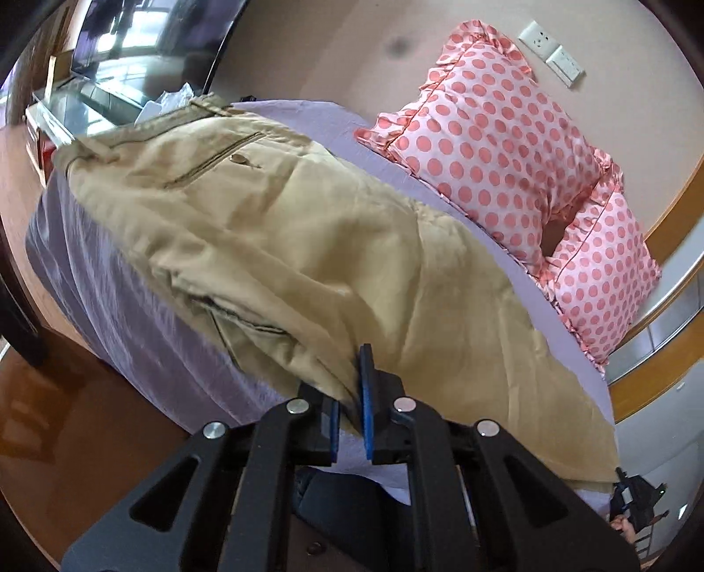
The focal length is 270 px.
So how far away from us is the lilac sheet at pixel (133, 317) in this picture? It's about 5.0 inches away.
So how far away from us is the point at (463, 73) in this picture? It's about 14.4 inches away.
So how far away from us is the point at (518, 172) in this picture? It's about 15.9 inches away.
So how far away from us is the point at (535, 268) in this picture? It's about 18.7 inches away.
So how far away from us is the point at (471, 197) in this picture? It's about 16.2 inches away.
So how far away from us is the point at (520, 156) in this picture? It's about 15.8 inches away.
